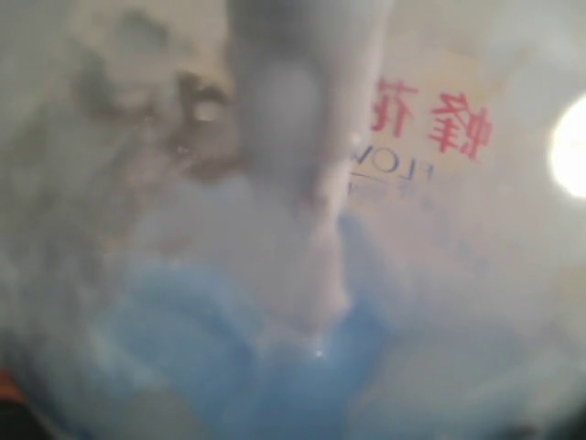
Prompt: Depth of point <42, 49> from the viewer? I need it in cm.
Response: Point <42, 49> sits about 31.6 centimetres away.

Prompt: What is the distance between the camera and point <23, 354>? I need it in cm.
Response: 17.9 centimetres.

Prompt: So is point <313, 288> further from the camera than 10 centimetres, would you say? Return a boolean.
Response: True

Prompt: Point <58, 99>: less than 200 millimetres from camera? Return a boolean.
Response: False

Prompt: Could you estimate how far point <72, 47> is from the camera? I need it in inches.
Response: Point <72, 47> sits about 12.9 inches away.

